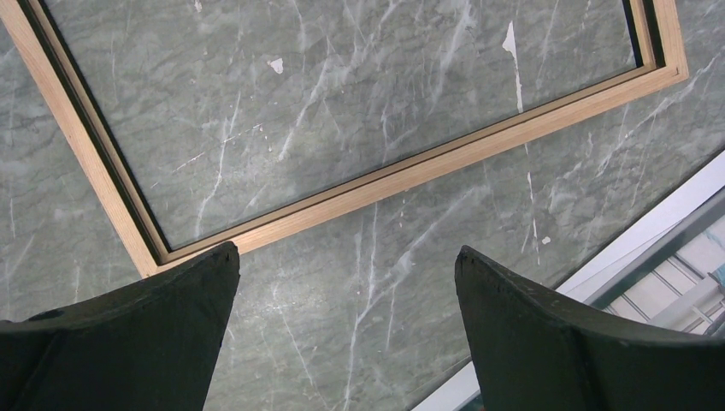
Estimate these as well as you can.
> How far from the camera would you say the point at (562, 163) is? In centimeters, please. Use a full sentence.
The camera is separated from the point at (562, 163) by 29.9 centimeters.
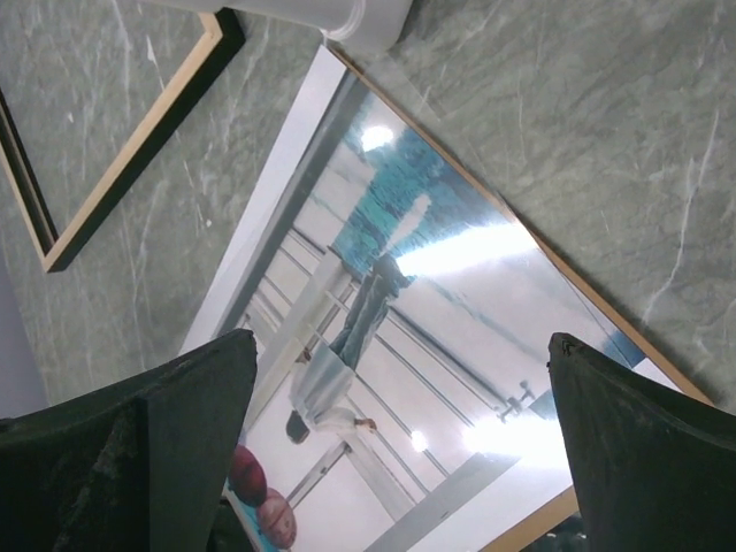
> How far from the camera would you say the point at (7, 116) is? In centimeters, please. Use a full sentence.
The camera is separated from the point at (7, 116) by 67.6 centimeters.
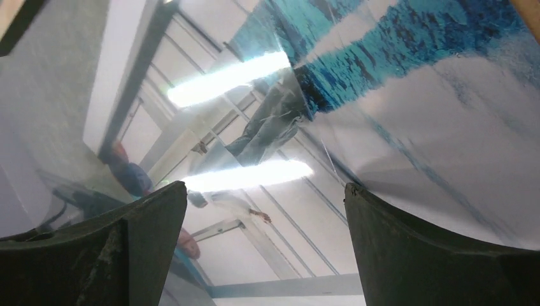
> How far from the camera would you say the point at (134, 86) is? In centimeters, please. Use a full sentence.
The camera is separated from the point at (134, 86) by 23.2 centimeters.
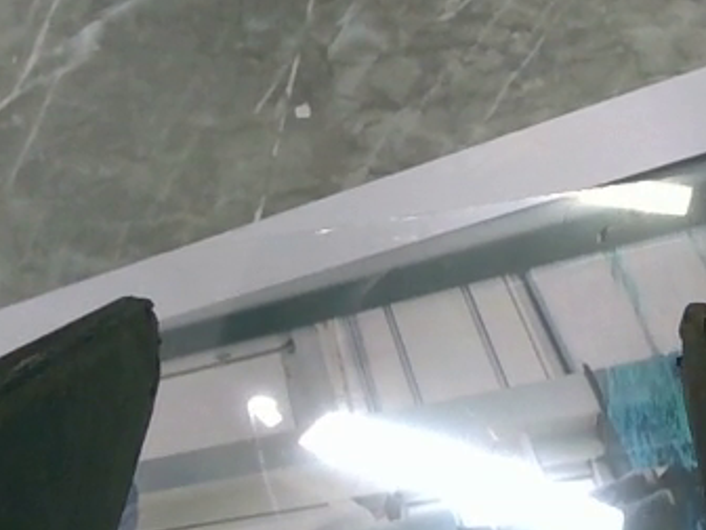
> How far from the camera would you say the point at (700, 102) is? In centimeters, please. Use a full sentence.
The camera is separated from the point at (700, 102) by 27.9 centimeters.
